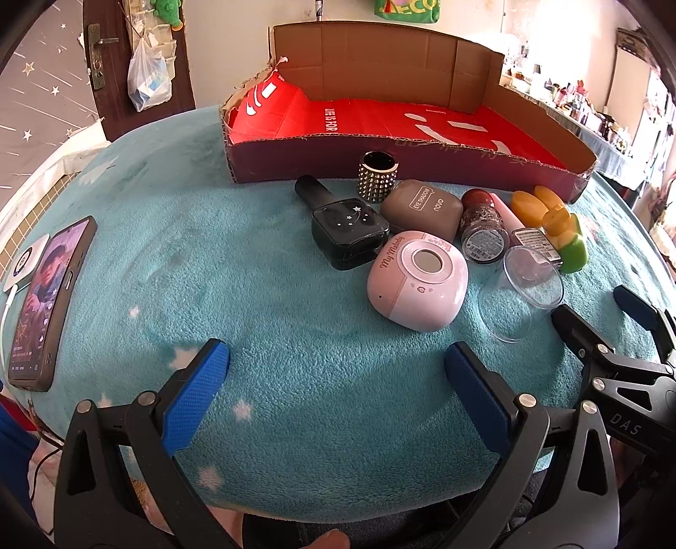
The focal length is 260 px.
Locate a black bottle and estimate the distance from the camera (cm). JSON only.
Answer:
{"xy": [344, 228], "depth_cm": 13.2}

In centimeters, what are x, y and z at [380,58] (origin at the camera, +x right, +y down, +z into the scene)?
(6.8, -32.3, 29.8)

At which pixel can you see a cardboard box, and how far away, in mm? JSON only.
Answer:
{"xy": [271, 165], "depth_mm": 177}

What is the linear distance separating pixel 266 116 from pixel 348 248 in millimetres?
199

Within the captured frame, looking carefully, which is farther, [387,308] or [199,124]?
[199,124]

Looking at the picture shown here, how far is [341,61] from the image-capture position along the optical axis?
0.992 feet

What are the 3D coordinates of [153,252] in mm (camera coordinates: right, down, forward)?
(-124, -12, 145)

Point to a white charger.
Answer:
[28,262]

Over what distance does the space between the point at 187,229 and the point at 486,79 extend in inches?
19.30

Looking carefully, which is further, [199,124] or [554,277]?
[199,124]

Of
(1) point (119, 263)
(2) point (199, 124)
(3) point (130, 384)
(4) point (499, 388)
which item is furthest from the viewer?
(2) point (199, 124)

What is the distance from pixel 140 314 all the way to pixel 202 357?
64mm

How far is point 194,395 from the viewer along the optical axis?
7.5 centimetres

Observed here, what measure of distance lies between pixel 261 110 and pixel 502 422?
30.4 centimetres

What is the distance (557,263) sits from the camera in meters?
0.119

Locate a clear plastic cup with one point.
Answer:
(518,296)

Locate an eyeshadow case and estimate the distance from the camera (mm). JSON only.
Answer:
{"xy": [423, 209], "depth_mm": 147}

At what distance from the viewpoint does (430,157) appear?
170 mm

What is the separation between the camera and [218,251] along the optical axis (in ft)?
0.477

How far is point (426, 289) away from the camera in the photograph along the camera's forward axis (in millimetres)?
104

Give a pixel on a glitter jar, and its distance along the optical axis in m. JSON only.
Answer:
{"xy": [484, 230], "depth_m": 0.131}

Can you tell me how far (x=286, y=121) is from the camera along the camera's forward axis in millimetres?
241

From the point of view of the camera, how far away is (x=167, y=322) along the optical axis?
11.4cm
